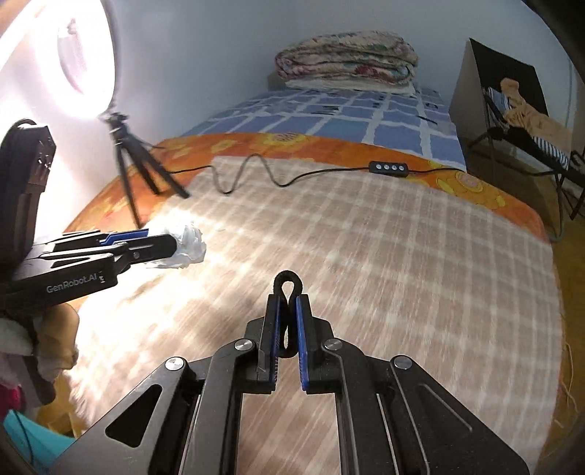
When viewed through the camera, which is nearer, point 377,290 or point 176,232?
point 176,232

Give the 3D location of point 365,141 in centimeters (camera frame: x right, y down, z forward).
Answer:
(17.9, -23.3, 46.1)

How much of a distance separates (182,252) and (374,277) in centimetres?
17.8

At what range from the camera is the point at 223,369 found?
6.2cm

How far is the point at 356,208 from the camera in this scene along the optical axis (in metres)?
0.275

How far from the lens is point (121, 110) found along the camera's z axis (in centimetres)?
53.2

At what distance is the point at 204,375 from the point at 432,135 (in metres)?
0.673

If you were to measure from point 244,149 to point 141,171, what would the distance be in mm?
228

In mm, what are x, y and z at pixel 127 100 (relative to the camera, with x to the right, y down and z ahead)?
(-578, -512, 529)

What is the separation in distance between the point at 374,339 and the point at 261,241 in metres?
0.164

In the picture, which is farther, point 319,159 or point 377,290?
point 319,159

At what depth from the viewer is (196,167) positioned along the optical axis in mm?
451

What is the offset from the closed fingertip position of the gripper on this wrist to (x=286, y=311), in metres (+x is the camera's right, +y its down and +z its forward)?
(-0.002, -0.001, -0.018)

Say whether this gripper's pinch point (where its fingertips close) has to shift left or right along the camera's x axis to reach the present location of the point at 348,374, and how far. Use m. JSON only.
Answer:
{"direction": "right", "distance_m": 0.018}

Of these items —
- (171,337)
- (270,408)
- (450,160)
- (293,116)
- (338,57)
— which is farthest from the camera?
(338,57)

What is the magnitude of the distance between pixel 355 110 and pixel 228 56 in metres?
0.717

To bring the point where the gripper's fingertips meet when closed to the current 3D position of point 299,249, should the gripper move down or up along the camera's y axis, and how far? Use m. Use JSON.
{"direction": "up", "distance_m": 0.029}

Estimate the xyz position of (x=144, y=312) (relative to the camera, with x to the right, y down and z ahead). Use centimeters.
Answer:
(-16.8, 8.2, 21.8)

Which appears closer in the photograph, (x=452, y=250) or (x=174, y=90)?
(x=452, y=250)

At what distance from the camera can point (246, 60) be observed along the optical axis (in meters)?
0.892

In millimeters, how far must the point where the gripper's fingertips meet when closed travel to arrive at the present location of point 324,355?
57

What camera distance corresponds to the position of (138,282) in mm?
249

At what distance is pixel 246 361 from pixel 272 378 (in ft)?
0.039

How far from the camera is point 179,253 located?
0.163 m

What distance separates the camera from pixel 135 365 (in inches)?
6.86

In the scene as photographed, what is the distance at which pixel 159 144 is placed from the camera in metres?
0.704

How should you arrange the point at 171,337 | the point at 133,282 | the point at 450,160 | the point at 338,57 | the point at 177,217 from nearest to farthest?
the point at 171,337
the point at 133,282
the point at 177,217
the point at 450,160
the point at 338,57
